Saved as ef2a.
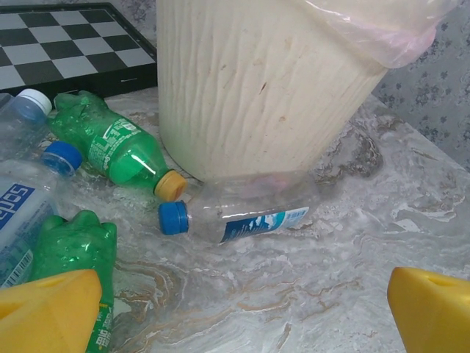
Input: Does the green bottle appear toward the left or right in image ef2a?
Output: left
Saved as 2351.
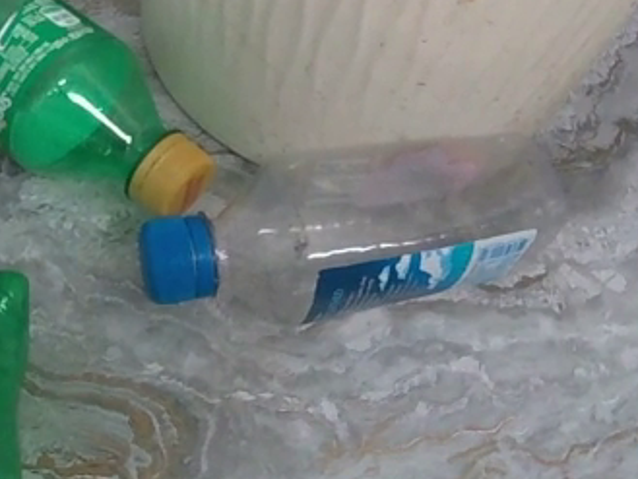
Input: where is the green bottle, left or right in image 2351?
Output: left
